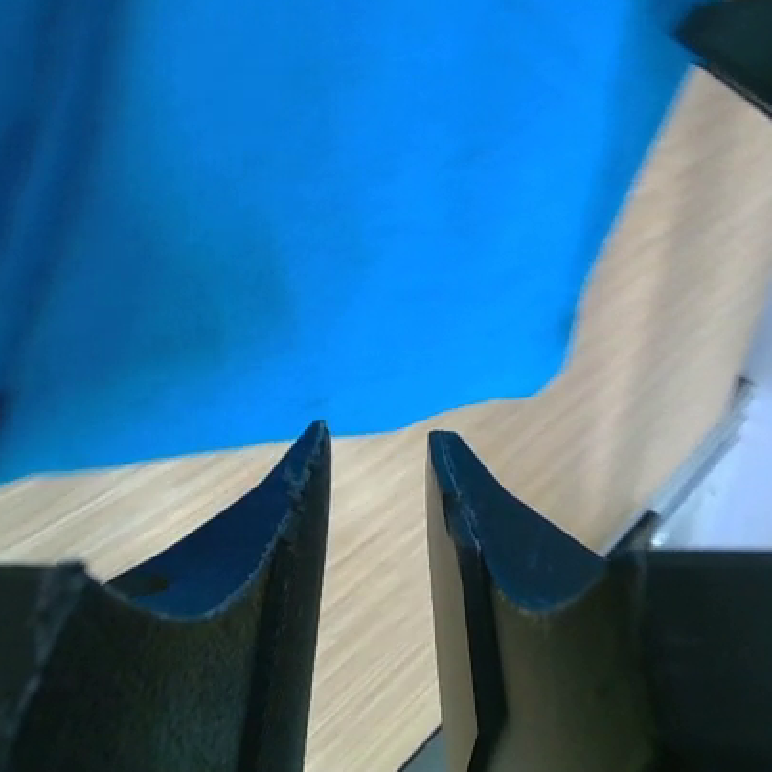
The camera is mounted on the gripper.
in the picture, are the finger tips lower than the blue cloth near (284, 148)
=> Yes
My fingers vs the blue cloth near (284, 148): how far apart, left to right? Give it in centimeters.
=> 2.3 cm left
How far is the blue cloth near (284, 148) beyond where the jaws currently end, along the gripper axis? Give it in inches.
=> About 2.7 in
